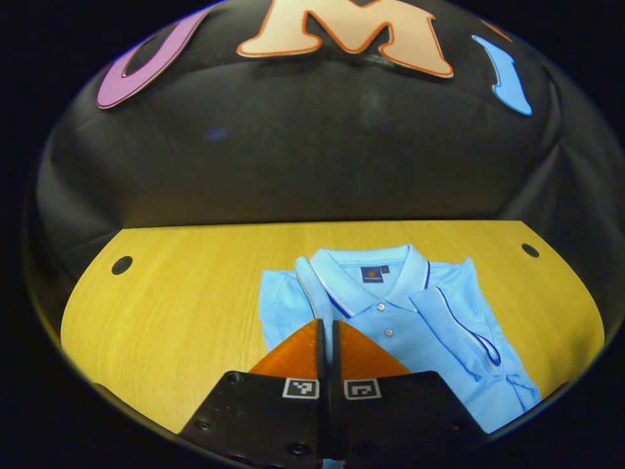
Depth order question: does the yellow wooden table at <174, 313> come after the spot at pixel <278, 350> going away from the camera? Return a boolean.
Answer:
True
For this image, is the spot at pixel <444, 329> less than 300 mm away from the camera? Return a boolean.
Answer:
True
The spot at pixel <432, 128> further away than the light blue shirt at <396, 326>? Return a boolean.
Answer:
True
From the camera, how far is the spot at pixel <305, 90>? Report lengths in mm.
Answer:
~213 mm
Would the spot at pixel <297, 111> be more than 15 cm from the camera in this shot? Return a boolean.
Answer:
True
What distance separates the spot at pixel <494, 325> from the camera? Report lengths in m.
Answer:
~0.141 m
